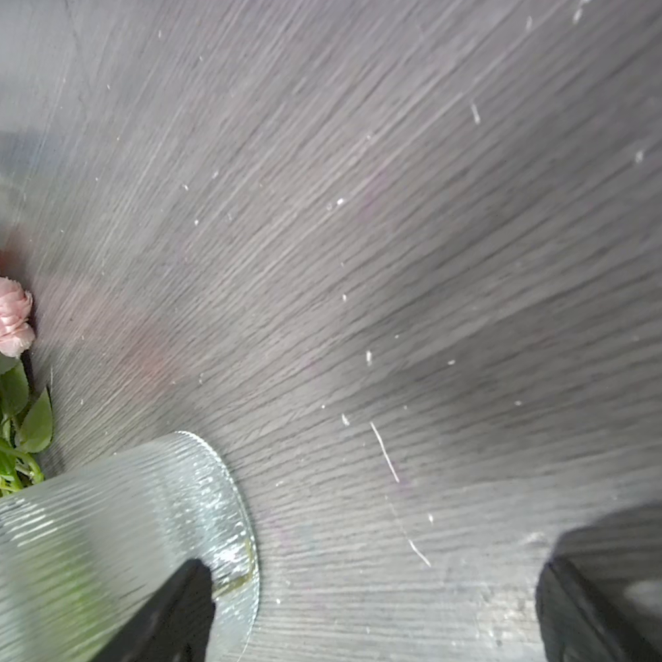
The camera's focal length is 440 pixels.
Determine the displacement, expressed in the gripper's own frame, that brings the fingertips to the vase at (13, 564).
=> left by 10.8 cm; down by 3.0 cm; forward by 2.6 cm
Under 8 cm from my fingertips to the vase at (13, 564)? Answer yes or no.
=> no
